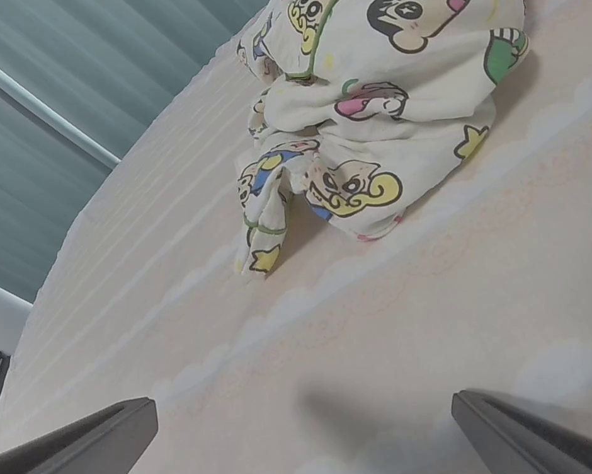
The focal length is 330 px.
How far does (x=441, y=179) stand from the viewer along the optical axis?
0.436 feet

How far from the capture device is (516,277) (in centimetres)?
9.5

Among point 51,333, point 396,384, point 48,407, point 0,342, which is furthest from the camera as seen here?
point 0,342

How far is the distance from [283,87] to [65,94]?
1.631m

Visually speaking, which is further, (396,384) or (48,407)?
(48,407)

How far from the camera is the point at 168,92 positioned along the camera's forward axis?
4.504 ft

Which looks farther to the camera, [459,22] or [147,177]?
[147,177]

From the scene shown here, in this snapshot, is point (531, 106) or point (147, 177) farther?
point (147, 177)

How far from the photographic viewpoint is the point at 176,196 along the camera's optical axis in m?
0.383

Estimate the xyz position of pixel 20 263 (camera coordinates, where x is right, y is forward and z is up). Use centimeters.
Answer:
(-190.6, 183.5, -18.3)

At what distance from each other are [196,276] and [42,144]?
1762 millimetres

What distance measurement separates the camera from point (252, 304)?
0.180m

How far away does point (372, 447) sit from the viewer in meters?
0.098

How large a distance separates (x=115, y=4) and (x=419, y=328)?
1.600m

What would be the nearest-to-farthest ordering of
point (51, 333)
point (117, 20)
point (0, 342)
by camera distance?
point (51, 333)
point (117, 20)
point (0, 342)

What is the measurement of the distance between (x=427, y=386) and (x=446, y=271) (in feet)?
0.138

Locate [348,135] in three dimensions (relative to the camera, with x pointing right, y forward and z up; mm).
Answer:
(25, 153, 49)

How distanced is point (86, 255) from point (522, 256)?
30.40 inches

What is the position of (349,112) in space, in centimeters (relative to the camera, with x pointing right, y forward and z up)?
(2.4, 14.1, 5.6)

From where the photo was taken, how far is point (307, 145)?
16.8 cm

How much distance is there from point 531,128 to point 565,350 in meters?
0.091

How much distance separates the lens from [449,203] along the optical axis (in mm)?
128

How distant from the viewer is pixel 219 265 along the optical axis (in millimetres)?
226
